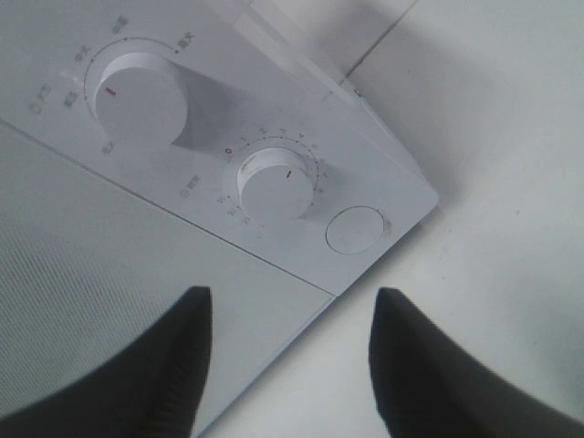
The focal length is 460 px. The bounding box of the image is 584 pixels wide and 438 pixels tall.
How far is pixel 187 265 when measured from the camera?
9.94 inches

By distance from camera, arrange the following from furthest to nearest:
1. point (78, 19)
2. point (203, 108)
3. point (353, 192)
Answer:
1. point (353, 192)
2. point (203, 108)
3. point (78, 19)

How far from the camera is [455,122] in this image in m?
0.302

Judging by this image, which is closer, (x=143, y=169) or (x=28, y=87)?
(x=28, y=87)

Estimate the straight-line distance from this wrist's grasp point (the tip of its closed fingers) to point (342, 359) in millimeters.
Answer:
196

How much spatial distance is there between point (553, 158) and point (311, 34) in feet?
1.394

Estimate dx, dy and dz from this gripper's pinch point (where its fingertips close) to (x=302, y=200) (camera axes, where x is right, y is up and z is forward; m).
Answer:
(0.000, 0.040, 0.110)

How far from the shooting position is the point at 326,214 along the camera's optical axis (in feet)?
0.821

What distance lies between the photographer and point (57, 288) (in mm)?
243

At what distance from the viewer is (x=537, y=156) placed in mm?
240

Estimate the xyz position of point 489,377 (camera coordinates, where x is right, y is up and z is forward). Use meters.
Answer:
(0.033, -0.029, 0.077)

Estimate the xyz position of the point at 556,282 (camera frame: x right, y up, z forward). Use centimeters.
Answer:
(11.7, -3.6, 20.4)

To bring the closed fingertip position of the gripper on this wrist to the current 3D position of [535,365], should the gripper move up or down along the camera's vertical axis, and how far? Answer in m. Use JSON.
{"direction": "down", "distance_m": 0.031}

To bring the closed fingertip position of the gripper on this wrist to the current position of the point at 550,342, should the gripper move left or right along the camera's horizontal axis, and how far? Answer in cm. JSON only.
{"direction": "right", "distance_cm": 10.5}

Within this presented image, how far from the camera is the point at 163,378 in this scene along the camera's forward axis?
0.078 metres

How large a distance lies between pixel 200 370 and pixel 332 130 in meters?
0.152

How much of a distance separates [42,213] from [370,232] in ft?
0.558

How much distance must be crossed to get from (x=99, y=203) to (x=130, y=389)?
0.539ft

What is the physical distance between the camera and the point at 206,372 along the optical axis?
0.321 feet

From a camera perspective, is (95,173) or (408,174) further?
(408,174)

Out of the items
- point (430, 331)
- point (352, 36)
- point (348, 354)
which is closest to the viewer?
point (430, 331)

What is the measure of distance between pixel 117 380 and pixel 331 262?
0.658 ft

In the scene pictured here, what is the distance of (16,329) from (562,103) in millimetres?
315

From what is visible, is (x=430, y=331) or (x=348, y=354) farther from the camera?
(x=348, y=354)

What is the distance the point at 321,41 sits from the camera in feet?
1.830

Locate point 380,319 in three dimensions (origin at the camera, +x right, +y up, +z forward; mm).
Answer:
(22, -30, 115)

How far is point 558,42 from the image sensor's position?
260 millimetres
